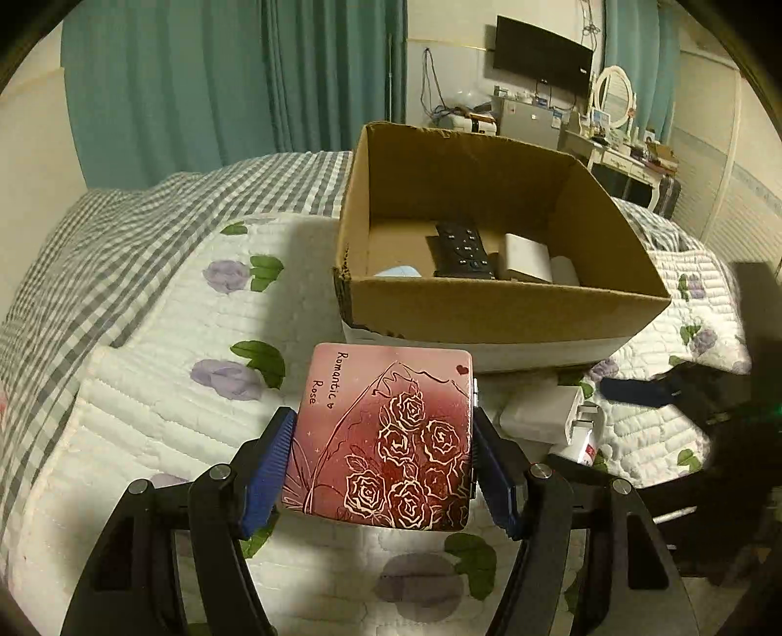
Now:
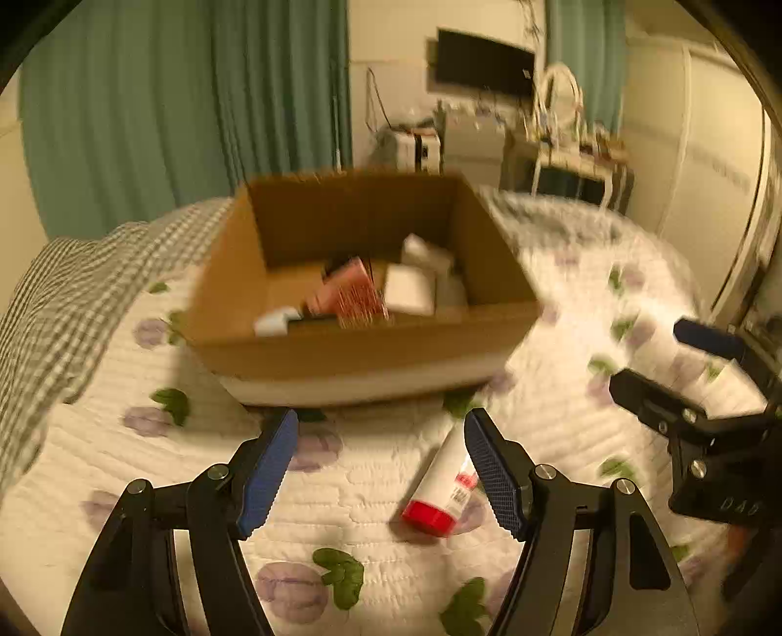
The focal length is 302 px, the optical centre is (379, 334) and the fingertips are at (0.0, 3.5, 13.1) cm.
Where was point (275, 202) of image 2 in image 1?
[394, 148]
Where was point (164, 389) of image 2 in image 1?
[248, 341]
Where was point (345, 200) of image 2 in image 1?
[462, 159]
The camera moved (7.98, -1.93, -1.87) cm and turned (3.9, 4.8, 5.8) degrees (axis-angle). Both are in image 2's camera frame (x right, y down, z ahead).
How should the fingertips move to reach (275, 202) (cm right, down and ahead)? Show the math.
Same point in image 1: (394, 148)
Lens distortion: too large to triangulate
Depth by eye ≈ 26.4 cm
Right of the camera ≈ -10.3 cm
Down from the camera ≈ -13.0 cm
From the fingertips = (right, down, depth) - fingertips = (-10.3, -13.0, 26.4) - (0.0, 3.5, 13.1) = (-10.3, -16.5, 13.3) cm
Between the fingers? no
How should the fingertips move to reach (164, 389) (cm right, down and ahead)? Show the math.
Same point in image 1: (248, 341)
Lens distortion: too large to triangulate
Depth by eye ≈ 21.4 cm
Right of the camera ≈ -19.0 cm
Down from the camera ≈ 4.9 cm
From the fingertips = (right, down, depth) - fingertips = (-19.0, 4.9, 21.4) - (0.0, 3.5, 13.1) = (-19.0, 1.4, 8.3) cm
Between the fingers? no
